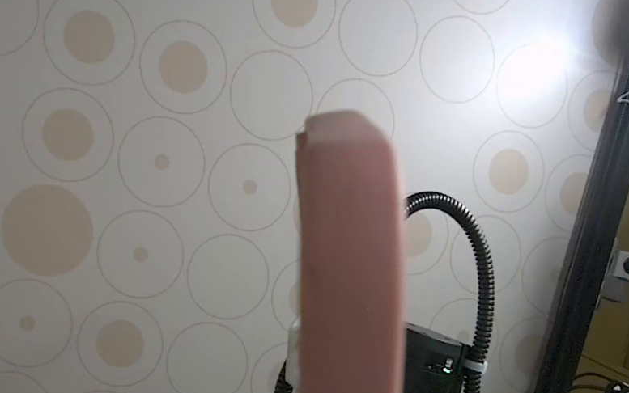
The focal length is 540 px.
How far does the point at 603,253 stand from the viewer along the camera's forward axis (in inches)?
29.12

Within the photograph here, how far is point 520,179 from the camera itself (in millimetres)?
753

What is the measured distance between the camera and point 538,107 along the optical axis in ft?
2.47

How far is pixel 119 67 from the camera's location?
68.7 centimetres

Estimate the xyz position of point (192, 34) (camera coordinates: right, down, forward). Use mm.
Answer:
(-149, -182, 697)

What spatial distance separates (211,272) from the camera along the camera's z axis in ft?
2.30

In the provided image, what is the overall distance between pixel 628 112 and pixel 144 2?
2.111ft

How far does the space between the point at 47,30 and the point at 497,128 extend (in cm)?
57.8

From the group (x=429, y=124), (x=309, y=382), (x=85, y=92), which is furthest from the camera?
(x=429, y=124)

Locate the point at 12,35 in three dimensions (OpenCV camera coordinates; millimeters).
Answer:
(-354, -172, 673)

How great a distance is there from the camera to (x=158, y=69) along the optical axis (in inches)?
27.25

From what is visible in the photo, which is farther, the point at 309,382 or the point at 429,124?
the point at 429,124

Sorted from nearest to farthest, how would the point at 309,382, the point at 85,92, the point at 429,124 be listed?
1. the point at 309,382
2. the point at 85,92
3. the point at 429,124

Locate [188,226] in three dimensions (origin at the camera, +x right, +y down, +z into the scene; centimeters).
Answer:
(-16.0, 4.0, 69.8)

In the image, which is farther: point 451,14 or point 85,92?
point 451,14

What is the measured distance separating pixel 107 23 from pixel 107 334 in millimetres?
357

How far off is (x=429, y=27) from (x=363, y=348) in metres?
0.72

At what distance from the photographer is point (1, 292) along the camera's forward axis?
2.197 feet

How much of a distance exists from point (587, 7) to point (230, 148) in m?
0.52

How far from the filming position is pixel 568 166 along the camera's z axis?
29.99 inches

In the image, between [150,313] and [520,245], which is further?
[520,245]

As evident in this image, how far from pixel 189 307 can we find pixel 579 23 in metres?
0.64

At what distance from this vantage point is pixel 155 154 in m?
0.69
